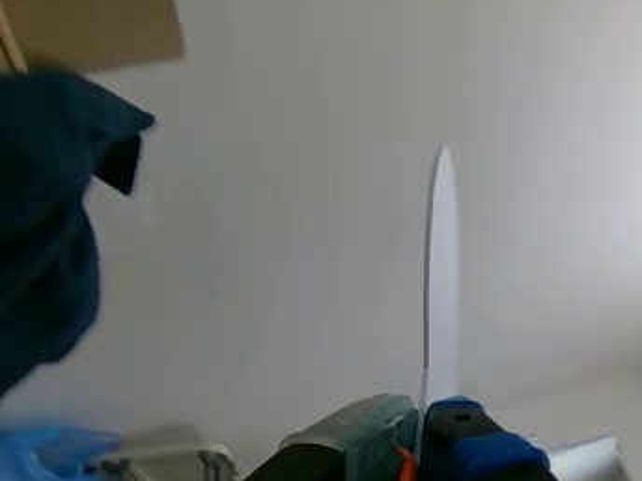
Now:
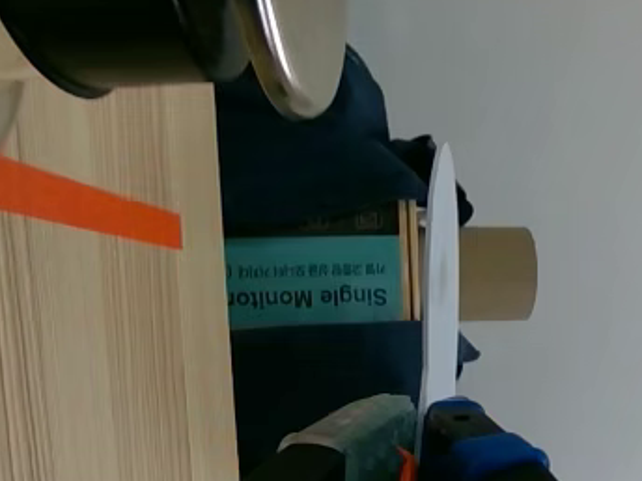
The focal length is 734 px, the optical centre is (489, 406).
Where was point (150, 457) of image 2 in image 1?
out of view
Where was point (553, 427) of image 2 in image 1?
[318, 207]
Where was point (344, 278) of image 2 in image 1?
out of view
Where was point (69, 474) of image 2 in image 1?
out of view
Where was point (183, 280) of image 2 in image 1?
out of view
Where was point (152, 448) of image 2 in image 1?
out of view
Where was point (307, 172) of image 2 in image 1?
out of view
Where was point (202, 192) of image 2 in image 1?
out of view
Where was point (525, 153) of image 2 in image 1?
out of view
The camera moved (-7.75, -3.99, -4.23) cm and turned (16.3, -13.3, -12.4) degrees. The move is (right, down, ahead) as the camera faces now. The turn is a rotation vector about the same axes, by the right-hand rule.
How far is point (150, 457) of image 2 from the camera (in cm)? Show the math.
In image 1: out of view, so can't triangulate
Estimated depth ≈ 36.4 cm
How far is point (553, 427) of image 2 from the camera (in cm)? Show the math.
In image 1: (318, 207)
Lens distortion: small
Without the rotation = (318, 207) rotated by (-16.3, 13.3, 12.4) degrees = (516, 410)
Parallax in x = 516 - 553 = -37 px
Pixels from centre = 516 - 489 = 27 px
Depth = (focal length · move right - pixels from centre · move ahead) / parallax = (734 · (-7.75) - 27 · (-4.23)) / (-37) = (-5688.5 - (-114.21)) / (-37) = -5574.29 / (-37) = 150.7 cm
